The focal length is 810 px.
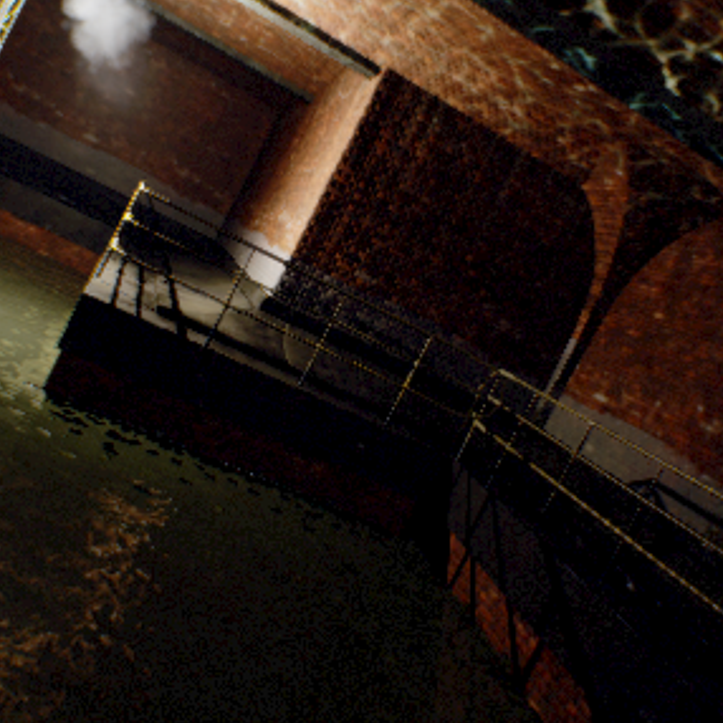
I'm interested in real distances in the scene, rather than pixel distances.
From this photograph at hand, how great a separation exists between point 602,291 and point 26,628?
942 centimetres

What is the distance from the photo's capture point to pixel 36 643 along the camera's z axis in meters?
9.87

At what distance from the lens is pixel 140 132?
20220 millimetres

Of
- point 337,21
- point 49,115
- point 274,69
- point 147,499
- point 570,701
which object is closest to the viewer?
point 570,701

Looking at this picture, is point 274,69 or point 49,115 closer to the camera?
point 274,69

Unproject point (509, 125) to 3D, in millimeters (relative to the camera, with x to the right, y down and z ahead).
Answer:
(2188, -3529, 11741)

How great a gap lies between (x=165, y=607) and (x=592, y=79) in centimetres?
781

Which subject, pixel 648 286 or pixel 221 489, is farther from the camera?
pixel 648 286

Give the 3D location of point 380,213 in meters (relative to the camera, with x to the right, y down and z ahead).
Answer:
(0.28, -2.25, 12.01)

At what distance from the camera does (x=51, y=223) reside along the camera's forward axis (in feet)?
59.2

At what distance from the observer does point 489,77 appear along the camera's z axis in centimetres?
1061

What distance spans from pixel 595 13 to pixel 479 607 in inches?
239

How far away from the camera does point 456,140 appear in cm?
1205

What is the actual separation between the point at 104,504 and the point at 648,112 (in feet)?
24.3

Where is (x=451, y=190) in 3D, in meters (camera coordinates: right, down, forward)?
(1.37, -2.64, 12.20)

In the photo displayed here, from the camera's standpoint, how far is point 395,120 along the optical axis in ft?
38.5

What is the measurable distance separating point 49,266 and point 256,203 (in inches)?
199

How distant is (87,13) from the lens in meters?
19.3

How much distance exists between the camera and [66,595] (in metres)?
9.83

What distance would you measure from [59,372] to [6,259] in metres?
10.2

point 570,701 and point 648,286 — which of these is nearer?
point 570,701

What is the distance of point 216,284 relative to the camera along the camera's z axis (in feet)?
45.8

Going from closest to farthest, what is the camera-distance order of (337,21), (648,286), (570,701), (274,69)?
(570,701), (337,21), (648,286), (274,69)
